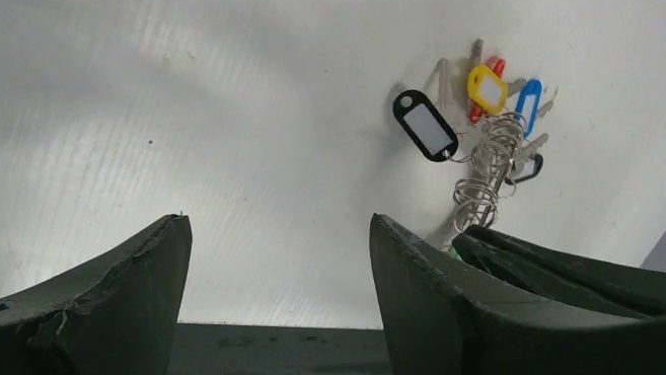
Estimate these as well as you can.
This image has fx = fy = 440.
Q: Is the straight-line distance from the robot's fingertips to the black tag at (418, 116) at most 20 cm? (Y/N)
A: Y
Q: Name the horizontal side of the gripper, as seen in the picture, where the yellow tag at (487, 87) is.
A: right
